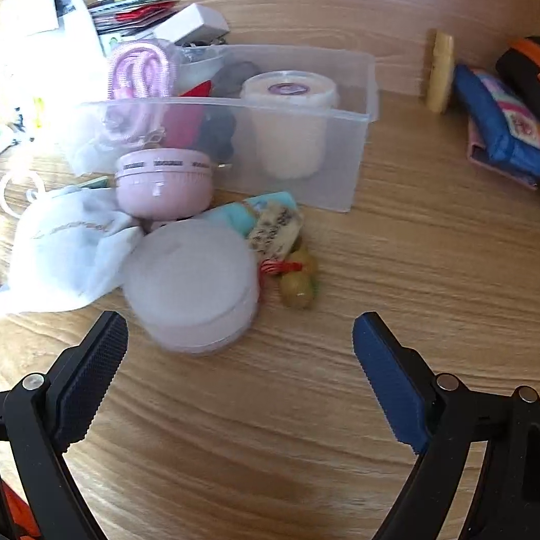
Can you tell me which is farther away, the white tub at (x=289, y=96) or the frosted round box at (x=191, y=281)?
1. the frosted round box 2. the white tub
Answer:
2
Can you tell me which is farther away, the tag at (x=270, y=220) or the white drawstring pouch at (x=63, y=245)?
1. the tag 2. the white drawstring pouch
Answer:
1
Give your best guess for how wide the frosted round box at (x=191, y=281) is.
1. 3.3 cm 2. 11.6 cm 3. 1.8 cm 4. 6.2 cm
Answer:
4
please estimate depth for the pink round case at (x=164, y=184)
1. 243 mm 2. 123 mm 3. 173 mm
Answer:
3
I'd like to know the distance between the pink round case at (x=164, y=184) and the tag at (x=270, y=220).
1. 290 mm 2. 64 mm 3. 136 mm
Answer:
2
